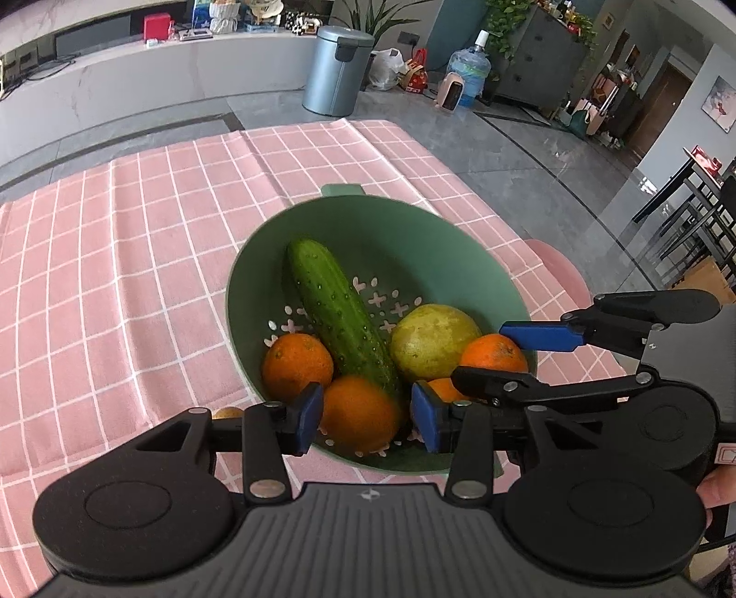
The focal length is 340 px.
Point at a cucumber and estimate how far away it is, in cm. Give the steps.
Location: (338, 314)
Opposite edges: (299, 239), (375, 383)
Size in pixels = sqrt((375 - 299)^2 + (383 - 239)^2) = 163 px
Actual size: about 10.5 cm
Depth = focal length * actual size / size in pixels = 340 * 10.5 / 163 = 21.9 cm
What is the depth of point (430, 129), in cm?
150.2
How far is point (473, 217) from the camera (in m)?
0.41
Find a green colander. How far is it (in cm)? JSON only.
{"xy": [405, 258], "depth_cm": 27.6}
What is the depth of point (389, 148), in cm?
45.5
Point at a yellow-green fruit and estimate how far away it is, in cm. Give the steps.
Location: (430, 339)
Opposite edges: (403, 376), (455, 308)
Size in pixels = sqrt((455 - 403)^2 + (376 - 308)^2) = 86 px
Actual size: about 5.6 cm
Depth = focal length * actual size / size in pixels = 340 * 5.6 / 86 = 22.1 cm
